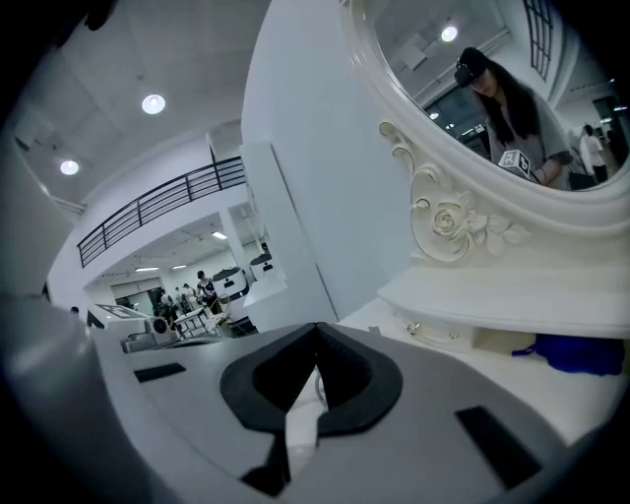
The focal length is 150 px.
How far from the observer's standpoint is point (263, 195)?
1001mm

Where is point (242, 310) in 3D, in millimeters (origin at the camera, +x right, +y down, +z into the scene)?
(-1047, 834, 1879)

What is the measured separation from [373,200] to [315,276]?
78.8 centimetres

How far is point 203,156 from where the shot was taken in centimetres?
284.6

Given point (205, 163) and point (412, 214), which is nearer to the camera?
point (412, 214)

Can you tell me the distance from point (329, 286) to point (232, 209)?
3.029m

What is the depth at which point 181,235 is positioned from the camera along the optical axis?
113.80 inches

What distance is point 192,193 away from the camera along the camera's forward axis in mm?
2697

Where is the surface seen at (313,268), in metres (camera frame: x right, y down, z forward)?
(-0.029, 0.126, 1.087)

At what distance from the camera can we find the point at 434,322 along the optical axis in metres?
0.177

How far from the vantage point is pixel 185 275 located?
390.6 centimetres

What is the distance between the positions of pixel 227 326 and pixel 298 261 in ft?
5.693

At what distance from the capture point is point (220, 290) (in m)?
1.932

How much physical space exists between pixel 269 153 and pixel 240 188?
241.0 cm

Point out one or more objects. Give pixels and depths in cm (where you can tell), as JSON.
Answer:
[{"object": "white strip", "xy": [297, 428]}, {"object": "small drawer knob", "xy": [413, 328], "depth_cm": 20.9}]

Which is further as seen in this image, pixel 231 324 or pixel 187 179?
pixel 187 179

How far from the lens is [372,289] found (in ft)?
1.838

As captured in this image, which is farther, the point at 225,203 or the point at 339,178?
the point at 225,203
